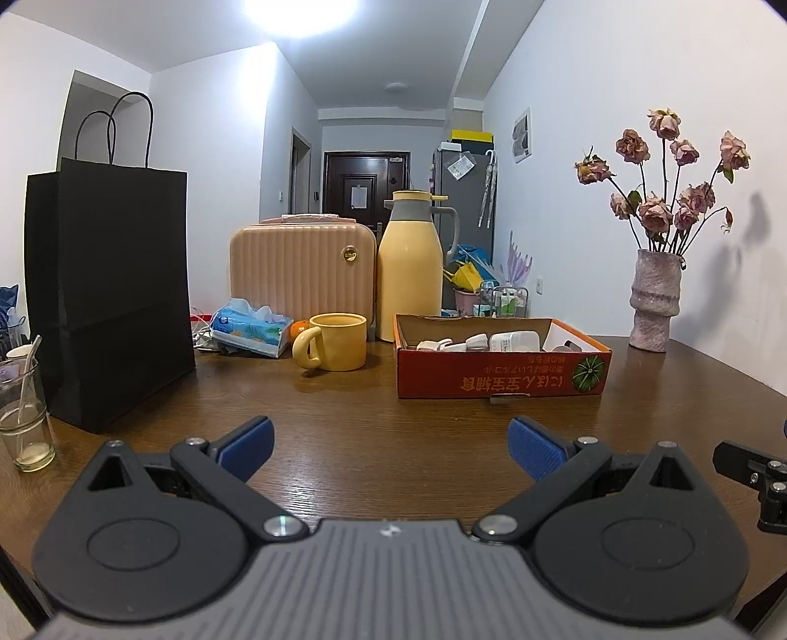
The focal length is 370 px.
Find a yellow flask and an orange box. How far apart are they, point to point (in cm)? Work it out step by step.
Yellow flask: at (411, 271), depth ≈ 72.6 cm
Orange box: at (496, 379), depth ≈ 49.1 cm
Offset across the image ≈ 21.3 cm
Depth offset = 72.6 − 49.1 = 23.5 cm
Distance = √(offset across the image² + depth offset²) = √(21.3² + 23.5²) = 31.7 cm
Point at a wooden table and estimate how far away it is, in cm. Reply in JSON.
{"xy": [373, 443], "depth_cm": 38.7}
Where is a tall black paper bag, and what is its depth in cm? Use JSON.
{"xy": [111, 295], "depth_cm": 36.4}
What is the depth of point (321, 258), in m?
0.712
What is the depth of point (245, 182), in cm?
267.9
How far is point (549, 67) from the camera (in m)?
1.626
